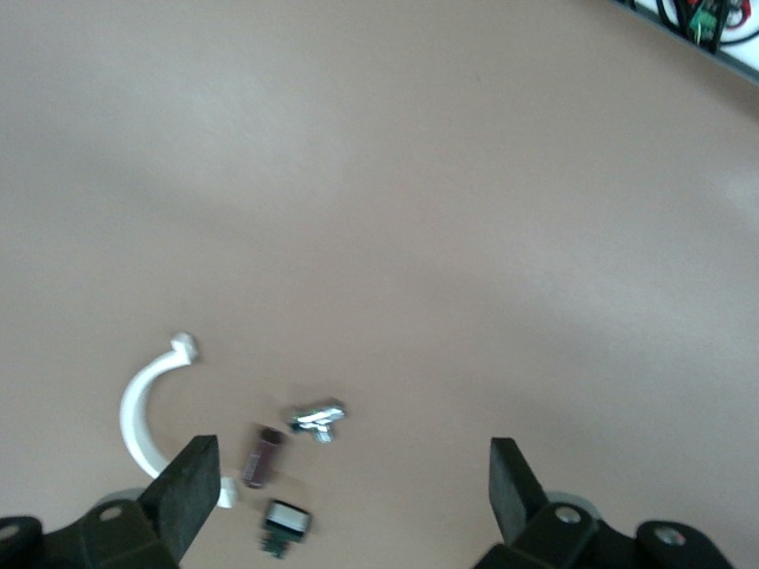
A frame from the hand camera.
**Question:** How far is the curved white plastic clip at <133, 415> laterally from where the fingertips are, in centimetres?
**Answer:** Left by 26.4 centimetres.

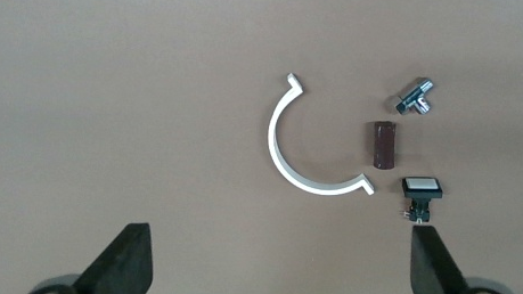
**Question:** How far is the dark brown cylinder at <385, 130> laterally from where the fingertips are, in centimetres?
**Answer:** Right by 11.2 centimetres.

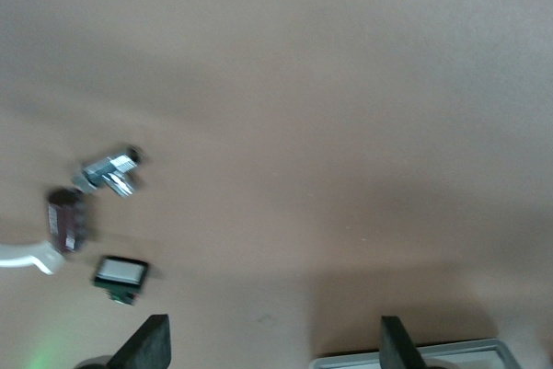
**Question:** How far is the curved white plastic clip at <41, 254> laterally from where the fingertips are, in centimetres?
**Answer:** Left by 25.4 centimetres.

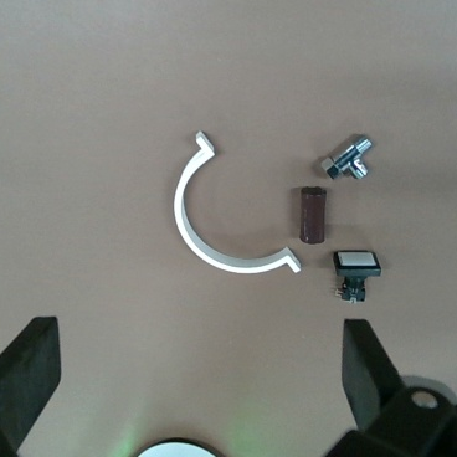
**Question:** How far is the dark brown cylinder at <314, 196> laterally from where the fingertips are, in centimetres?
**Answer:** Right by 10.3 centimetres.

